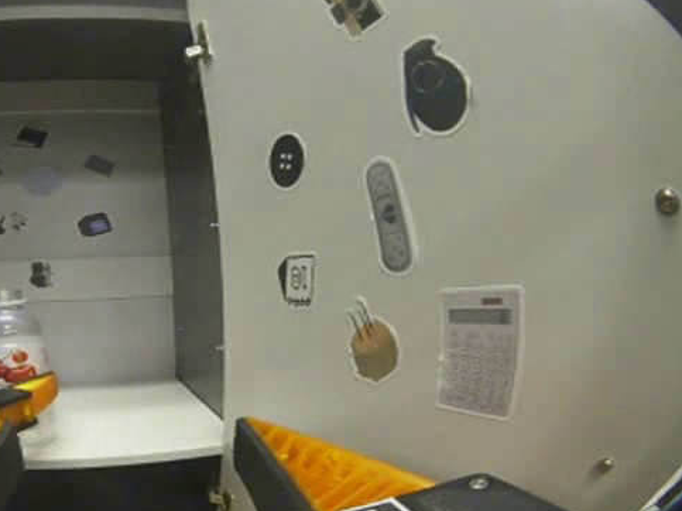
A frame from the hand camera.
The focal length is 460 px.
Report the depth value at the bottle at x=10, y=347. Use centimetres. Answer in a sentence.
The camera sees the bottle at x=10, y=347 at a depth of 30.7 centimetres.
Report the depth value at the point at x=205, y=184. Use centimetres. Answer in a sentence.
The camera sees the point at x=205, y=184 at a depth of 44.6 centimetres.
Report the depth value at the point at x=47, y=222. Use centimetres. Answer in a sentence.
The camera sees the point at x=47, y=222 at a depth of 53.6 centimetres.
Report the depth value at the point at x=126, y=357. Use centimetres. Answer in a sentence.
The camera sees the point at x=126, y=357 at a depth of 60.7 centimetres.
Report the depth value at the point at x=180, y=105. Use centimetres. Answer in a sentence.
The camera sees the point at x=180, y=105 at a depth of 51.6 centimetres.
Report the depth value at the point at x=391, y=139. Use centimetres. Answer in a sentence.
The camera sees the point at x=391, y=139 at a depth of 18.7 centimetres.
